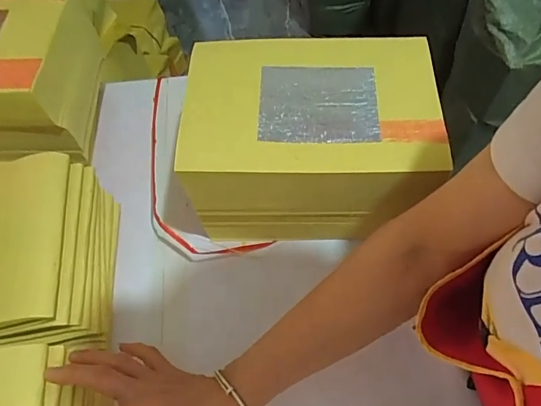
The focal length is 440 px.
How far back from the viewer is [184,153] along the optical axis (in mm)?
377

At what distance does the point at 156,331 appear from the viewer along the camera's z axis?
18.30 inches

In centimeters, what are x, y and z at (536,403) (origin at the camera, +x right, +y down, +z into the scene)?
(12.9, 9.8, 21.4)

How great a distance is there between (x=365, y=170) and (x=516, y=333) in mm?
178

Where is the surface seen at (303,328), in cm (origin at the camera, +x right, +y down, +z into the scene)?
(2.5, 9.7, 34.3)

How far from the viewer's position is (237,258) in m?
0.49

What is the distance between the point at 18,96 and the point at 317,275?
34.4 cm

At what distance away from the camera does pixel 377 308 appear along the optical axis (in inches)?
12.81

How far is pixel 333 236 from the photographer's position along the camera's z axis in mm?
491

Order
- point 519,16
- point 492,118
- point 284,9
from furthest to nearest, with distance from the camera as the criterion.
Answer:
point 284,9 > point 492,118 > point 519,16

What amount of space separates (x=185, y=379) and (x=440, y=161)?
277 millimetres

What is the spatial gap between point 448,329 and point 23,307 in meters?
0.34

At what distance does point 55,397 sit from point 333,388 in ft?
0.78

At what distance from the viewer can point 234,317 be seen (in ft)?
1.56

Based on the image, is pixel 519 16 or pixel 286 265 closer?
pixel 286 265

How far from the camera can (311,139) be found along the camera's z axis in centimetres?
39.0

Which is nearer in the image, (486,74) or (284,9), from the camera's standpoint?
(486,74)

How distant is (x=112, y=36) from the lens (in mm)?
875

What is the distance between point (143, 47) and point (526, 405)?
51.92 inches

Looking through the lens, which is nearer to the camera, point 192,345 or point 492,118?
point 192,345

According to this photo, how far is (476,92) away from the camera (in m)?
1.05

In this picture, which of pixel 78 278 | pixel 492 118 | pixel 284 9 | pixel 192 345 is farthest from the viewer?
pixel 284 9

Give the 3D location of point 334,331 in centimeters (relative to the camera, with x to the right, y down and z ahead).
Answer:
(4.8, 9.7, 33.1)
